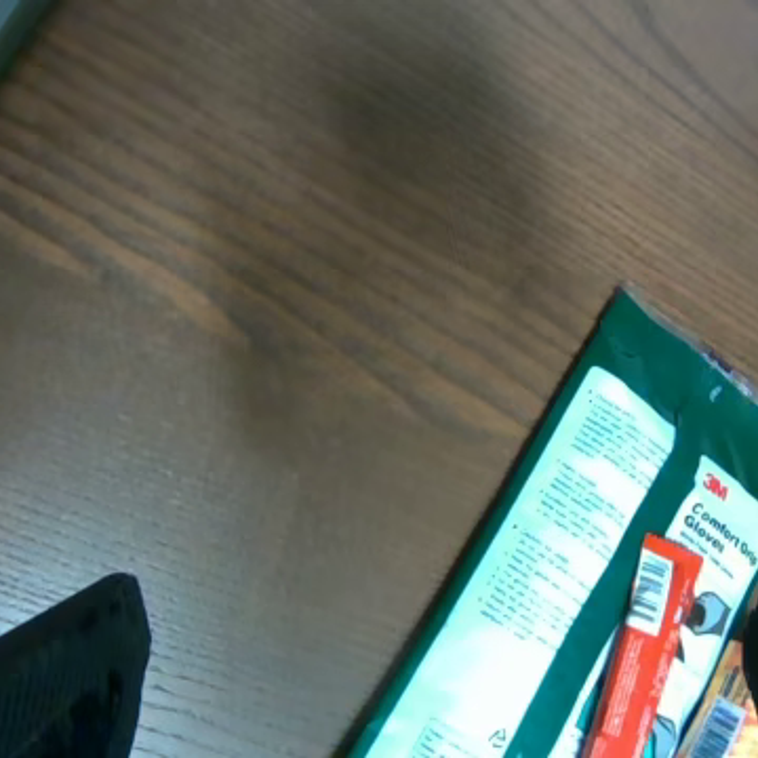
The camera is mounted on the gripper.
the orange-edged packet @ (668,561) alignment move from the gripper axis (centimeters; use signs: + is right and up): 9.7, -13.3
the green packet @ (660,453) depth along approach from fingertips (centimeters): 19.4
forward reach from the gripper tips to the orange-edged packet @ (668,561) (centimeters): 16.6
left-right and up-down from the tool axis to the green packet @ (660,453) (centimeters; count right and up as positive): 9.5, -9.4
